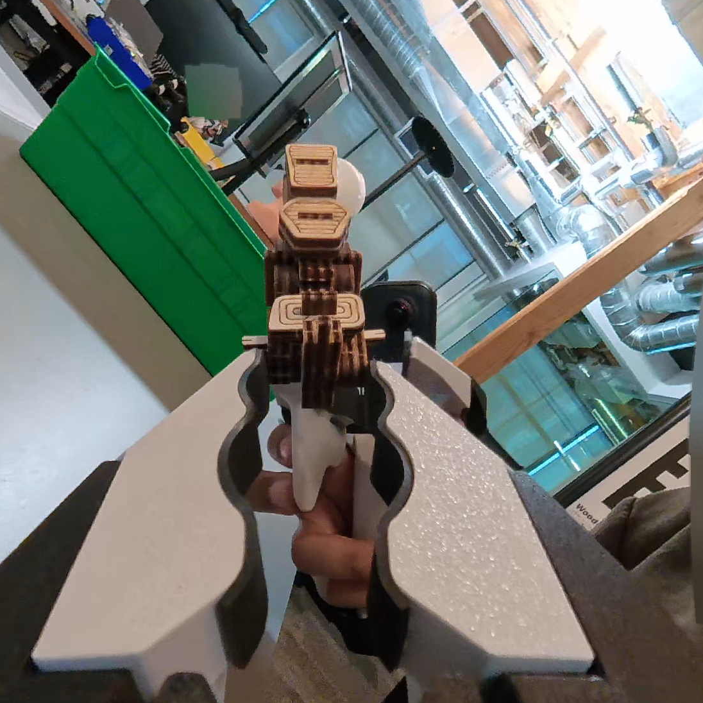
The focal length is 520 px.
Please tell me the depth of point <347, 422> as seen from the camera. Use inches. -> The camera sees point <347, 422> at a depth of 9in.
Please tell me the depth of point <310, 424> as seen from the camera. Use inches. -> The camera sees point <310, 424> at a depth of 8in.
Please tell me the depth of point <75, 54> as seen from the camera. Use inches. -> The camera sees point <75, 54> at a depth of 100in.
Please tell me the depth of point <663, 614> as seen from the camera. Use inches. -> The camera sees point <663, 614> at a depth of 3in.
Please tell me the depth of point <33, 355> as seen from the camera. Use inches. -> The camera sees point <33, 355> at a depth of 9in.
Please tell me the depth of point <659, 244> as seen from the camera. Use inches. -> The camera sees point <659, 244> at a depth of 113in.
